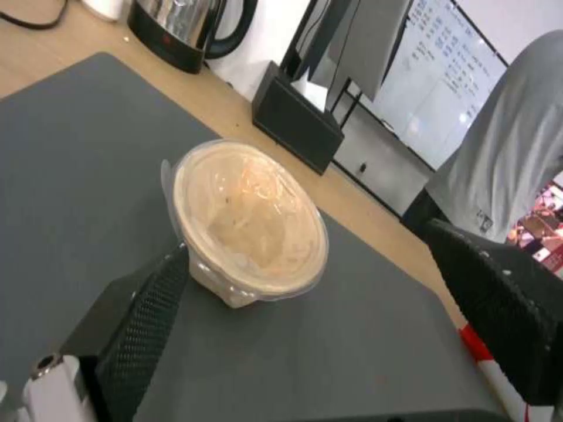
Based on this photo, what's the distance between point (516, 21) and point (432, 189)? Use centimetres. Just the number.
215.5
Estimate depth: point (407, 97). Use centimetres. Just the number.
252.7
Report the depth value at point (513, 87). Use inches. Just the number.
39.1
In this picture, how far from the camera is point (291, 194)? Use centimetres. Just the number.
37.6
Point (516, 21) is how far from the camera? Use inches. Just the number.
93.3
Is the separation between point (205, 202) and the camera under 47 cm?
Yep.
